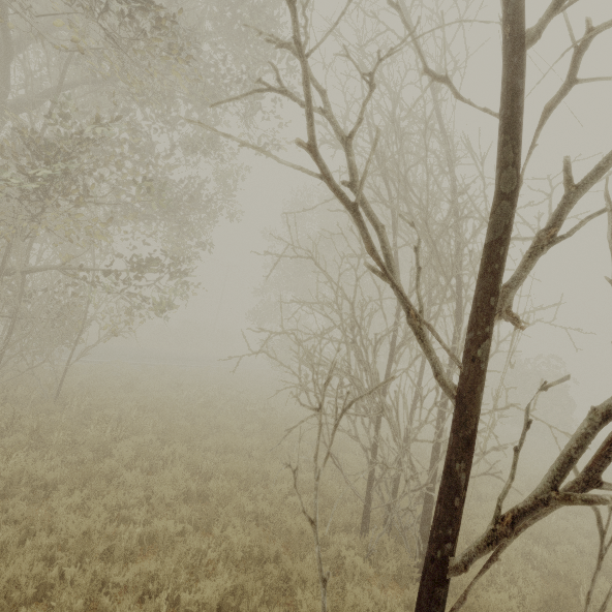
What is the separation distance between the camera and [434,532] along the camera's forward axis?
5.76 feet

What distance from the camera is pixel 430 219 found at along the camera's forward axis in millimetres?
7647

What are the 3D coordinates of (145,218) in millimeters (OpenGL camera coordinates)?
(-5370, 2932, -11150)

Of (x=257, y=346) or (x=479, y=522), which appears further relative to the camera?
(x=257, y=346)

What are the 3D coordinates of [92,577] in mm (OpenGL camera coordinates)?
(-2486, -3164, -3981)

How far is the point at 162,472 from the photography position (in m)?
7.14

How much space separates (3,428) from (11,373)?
5.17 metres

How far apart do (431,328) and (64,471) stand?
7225 millimetres

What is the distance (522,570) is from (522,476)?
8423 mm

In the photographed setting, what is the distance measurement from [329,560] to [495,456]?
12784 millimetres

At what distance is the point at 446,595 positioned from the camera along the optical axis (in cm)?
173

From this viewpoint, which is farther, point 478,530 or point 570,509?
point 570,509

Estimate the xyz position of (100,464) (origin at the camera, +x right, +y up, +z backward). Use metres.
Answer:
(-3.93, -3.04, -6.50)

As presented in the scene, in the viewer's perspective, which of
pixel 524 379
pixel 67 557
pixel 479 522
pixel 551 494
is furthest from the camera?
pixel 524 379

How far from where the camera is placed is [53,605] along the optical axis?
3.63m

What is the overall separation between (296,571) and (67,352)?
62.4 ft

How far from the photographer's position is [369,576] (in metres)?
5.28

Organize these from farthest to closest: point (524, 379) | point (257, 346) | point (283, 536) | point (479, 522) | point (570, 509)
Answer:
point (257, 346) > point (524, 379) > point (570, 509) > point (479, 522) > point (283, 536)

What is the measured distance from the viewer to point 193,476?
8.00m

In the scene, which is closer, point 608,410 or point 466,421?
point 608,410

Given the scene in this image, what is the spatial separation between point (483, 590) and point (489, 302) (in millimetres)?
6189

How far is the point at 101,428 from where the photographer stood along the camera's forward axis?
7.87 metres

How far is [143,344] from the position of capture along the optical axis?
31751mm
